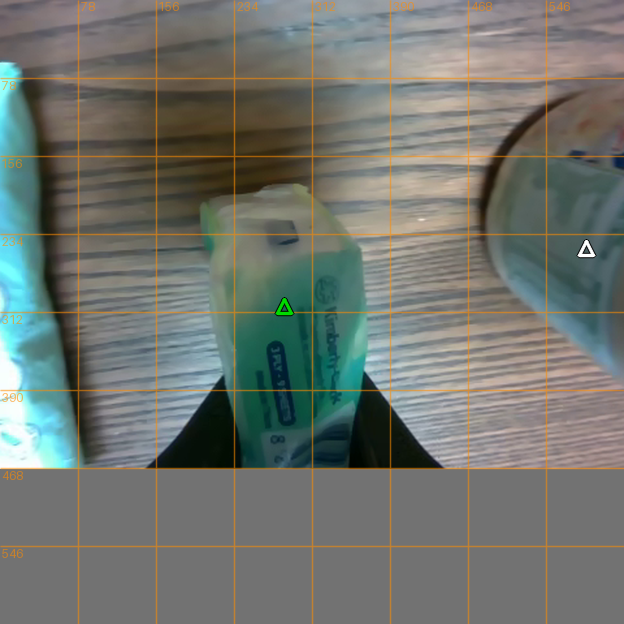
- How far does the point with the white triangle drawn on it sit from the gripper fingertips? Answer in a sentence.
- The point with the white triangle drawn on it is 6.4 cm away.
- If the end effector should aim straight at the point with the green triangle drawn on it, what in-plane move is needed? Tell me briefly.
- 0.3 cm left and 3.4 cm up.
